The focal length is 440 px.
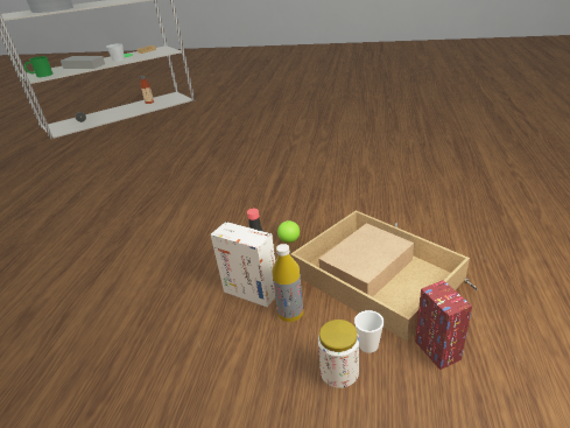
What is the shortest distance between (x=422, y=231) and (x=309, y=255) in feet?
1.309

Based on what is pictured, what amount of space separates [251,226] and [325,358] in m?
0.427

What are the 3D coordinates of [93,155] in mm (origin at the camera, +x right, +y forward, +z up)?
(-919, 2198, 279)

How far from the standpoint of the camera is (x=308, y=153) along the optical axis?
2009mm

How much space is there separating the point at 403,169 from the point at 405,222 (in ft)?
1.295

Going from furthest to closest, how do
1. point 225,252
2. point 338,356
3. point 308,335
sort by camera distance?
point 225,252
point 308,335
point 338,356

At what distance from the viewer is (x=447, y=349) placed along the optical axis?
3.038 feet

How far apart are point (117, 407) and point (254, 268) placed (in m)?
0.436

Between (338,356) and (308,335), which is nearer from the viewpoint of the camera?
(338,356)

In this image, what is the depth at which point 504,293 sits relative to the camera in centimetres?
114.0

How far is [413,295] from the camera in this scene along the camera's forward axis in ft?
3.822

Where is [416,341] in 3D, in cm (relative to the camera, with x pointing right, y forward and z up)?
(31.9, 102.6, -30.7)

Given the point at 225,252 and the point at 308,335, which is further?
the point at 225,252

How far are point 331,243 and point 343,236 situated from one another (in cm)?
5.7

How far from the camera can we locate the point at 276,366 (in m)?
1.020

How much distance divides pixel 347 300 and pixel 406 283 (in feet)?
0.614

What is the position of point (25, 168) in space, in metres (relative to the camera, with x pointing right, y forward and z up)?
(-1.204, 2.137, 0.209)

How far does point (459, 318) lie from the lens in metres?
0.888

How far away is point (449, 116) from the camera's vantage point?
2249 millimetres

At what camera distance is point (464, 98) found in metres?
2.453

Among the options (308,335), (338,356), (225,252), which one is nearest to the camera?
(338,356)

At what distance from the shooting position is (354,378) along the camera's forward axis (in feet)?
3.108
